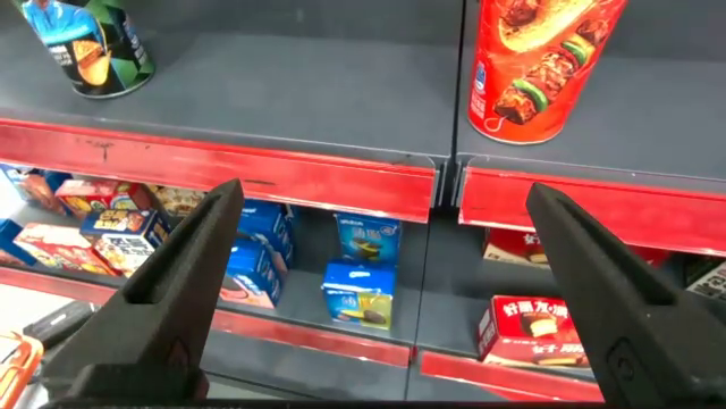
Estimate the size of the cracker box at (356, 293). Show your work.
True size ≈ 9.4 cm
Edges: (323, 290), (393, 297)
Size in pixels = sqrt((393 - 323)^2 + (297 - 290)^2) = 70 px
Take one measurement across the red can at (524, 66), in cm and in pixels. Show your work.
True size ≈ 6.3 cm
Edges: (474, 60), (588, 74)
Size in pixels = sqrt((588 - 474)^2 + (74 - 60)^2) = 115 px
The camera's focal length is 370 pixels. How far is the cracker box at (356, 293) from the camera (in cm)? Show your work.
Distance = focal length * true size / size in pixels = 370 * 9.4 / 70 = 49.7 cm
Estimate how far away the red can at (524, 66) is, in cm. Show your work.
Distance = focal length * true size / size in pixels = 370 * 6.3 / 115 = 20.3 cm
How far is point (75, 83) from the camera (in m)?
0.295
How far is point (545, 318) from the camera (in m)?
0.448
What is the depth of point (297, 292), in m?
0.591
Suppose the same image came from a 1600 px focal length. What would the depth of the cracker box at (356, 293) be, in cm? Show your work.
Distance = focal length * true size / size in pixels = 1600 * 9.4 / 70 = 214.9 cm
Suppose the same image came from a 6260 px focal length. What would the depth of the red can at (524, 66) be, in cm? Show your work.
Distance = focal length * true size / size in pixels = 6260 * 6.3 / 115 = 342.9 cm
